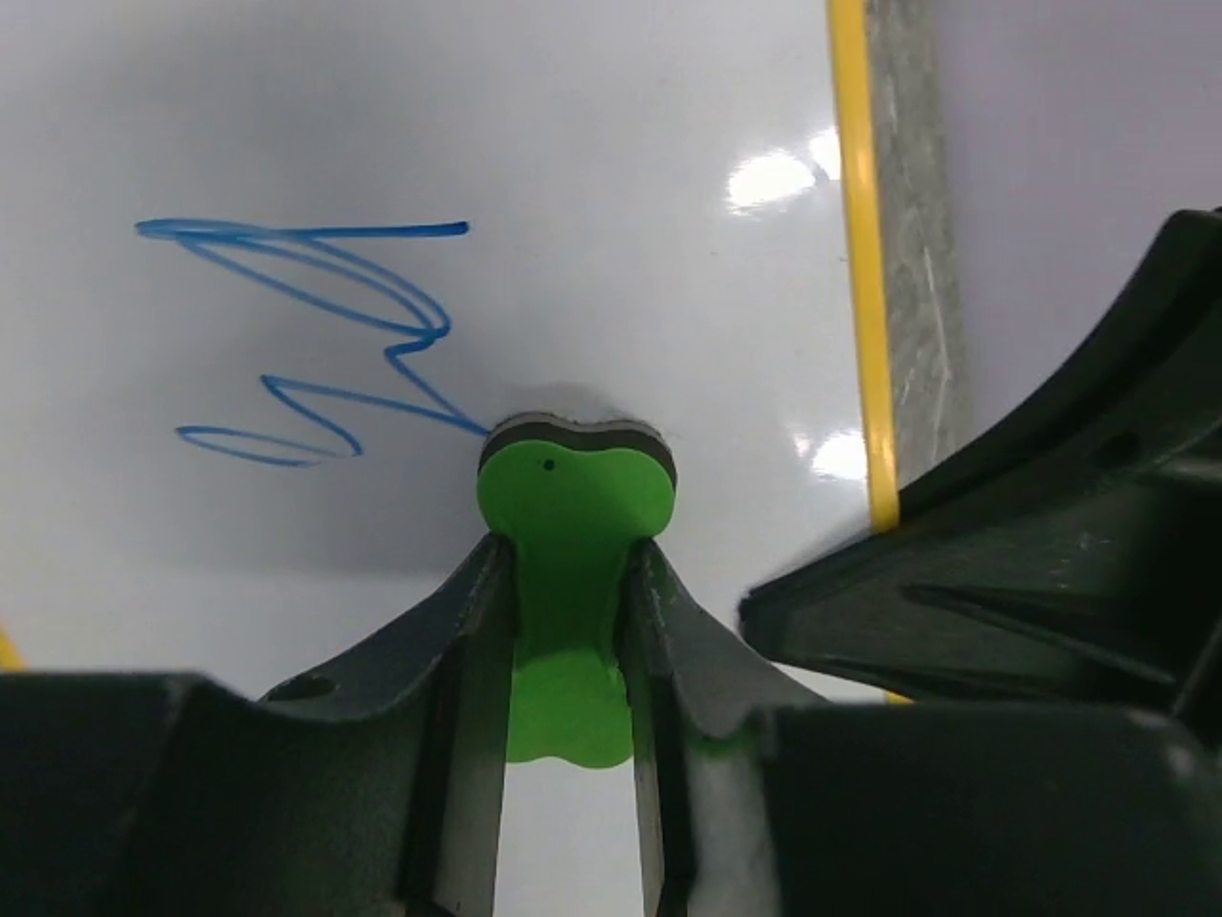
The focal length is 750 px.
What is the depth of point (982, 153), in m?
0.481
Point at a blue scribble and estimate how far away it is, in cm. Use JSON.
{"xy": [340, 308], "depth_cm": 14.2}
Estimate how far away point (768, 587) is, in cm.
16.5
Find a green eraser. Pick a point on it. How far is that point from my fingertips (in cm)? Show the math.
Where the fingertips would meet: at (578, 552), depth ≈ 14.9 cm
Green eraser: at (575, 488), depth ≈ 13.5 cm
Ahead = object depth - fingertip depth = 13.5 - 14.9 = -1.4 cm
Right of the fingertips ≈ 0.0 cm
Down from the fingertips ≈ -1.3 cm
Total distance = √(ahead² + right² + down²) = √((-1.4)² + 0.0² + (-1.3)²) = 1.9 cm
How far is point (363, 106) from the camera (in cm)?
12.8
